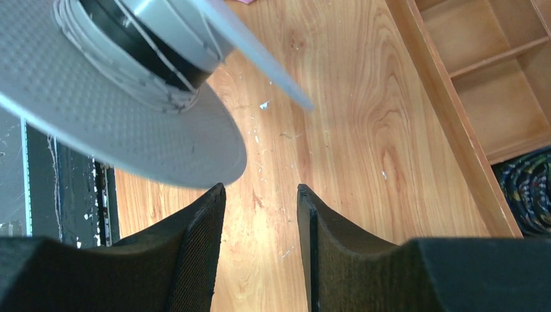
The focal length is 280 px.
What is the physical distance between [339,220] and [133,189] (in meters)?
0.358

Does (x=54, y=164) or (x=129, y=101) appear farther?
(x=54, y=164)

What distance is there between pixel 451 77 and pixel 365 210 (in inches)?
6.21

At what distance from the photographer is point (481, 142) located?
0.283 m

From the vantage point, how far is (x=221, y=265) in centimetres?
35.0

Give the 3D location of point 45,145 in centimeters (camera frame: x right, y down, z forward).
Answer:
(-34.2, -1.4, 41.5)

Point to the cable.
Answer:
(124, 65)

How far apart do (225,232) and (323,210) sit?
0.882ft

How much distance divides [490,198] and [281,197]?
20.6cm

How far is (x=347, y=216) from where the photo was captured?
0.317m

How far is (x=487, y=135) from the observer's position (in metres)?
0.283

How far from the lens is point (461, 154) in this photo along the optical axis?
27.4 centimetres

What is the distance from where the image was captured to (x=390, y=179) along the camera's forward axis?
307mm

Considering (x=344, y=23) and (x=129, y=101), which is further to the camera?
(x=344, y=23)

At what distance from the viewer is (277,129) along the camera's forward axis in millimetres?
338

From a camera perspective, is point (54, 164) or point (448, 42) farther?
point (54, 164)

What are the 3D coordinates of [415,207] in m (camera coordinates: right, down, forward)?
(0.154, 0.057, 0.300)

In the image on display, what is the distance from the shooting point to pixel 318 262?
0.292 ft
